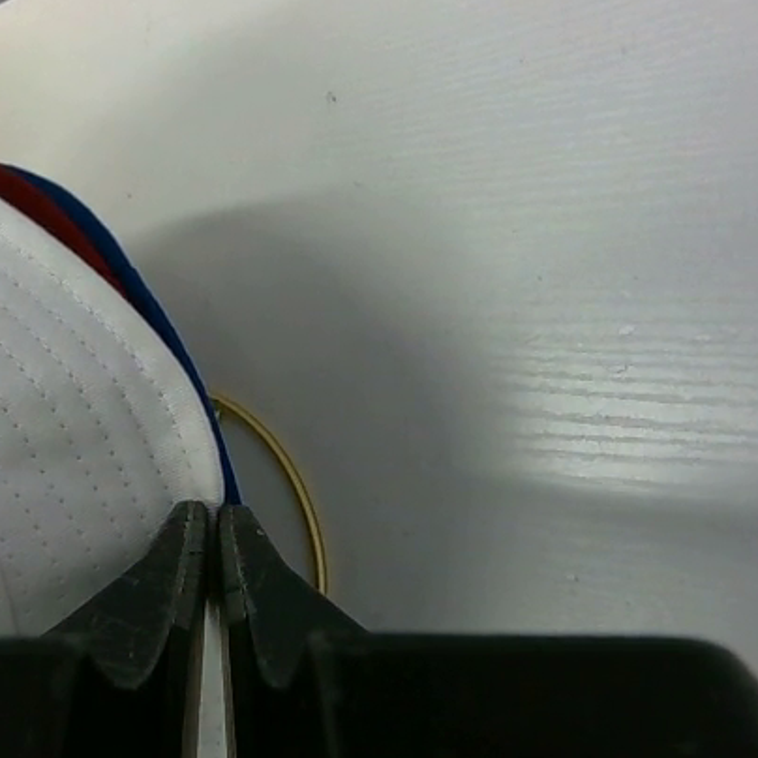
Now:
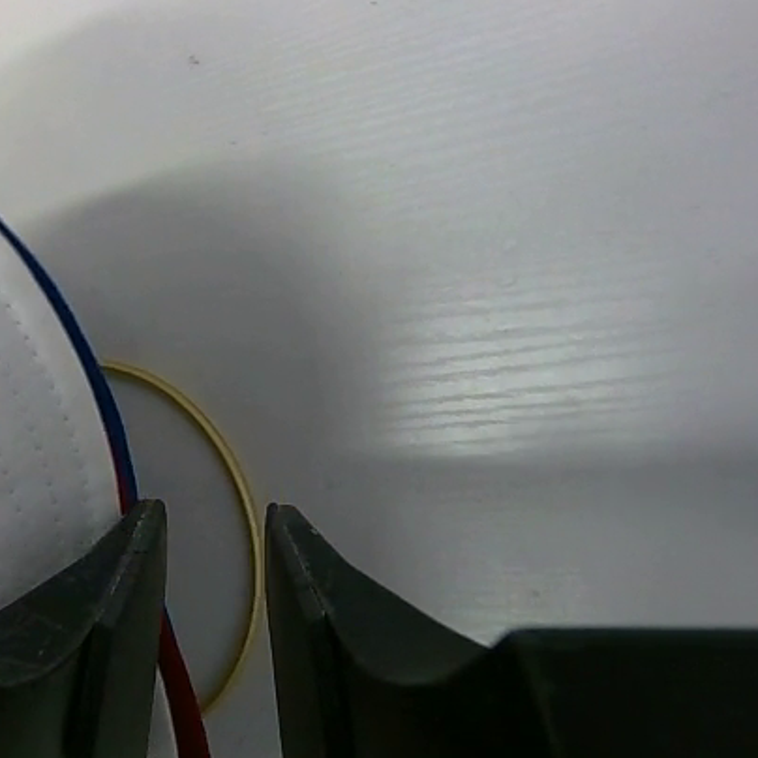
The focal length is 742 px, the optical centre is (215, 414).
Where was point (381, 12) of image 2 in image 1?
[529, 71]
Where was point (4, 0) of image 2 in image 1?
[161, 14]
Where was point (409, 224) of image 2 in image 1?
[524, 293]
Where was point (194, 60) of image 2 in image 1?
[333, 96]
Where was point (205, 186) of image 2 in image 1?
[326, 223]
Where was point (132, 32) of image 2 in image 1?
[277, 60]
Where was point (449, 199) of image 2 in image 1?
[569, 275]
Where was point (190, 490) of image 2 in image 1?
[270, 515]
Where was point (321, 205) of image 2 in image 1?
[438, 260]
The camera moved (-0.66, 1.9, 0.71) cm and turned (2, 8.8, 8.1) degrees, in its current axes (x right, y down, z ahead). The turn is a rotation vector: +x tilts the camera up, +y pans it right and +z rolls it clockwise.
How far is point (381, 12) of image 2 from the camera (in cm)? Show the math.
Same point in image 1: (529, 71)
Lens distortion: small
With the camera's turn undone = (529, 71) rotated by (-2, -8.8, -8.1) degrees = (353, 86)
Parallax in y = 86 - 12 = 74 px
Pixels from centre = 86 - 414 = -328 px
Depth = (focal length * move down - pixels from centre * move ahead) / parallax = (742 * 1.9 - (-328) * 0.71) / 74 = (1409.8 - (-232.88)) / 74 = 1642.68 / 74 = 22.2 cm
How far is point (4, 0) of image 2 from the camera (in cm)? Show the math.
Same point in image 1: (161, 14)
Lens distortion: small
With the camera's turn undone = (161, 14) rotated by (-2, -8.8, -8.1) degrees = (-9, 56)
Parallax in y = 56 - 0 = 56 px
Pixels from centre = 56 - 414 = -358 px
Depth = (focal length * move down - pixels from centre * move ahead) / parallax = (742 * 1.9 - (-358) * 0.71) / 56 = (1409.8 - (-254.18)) / 56 = 1663.98 / 56 = 29.7 cm
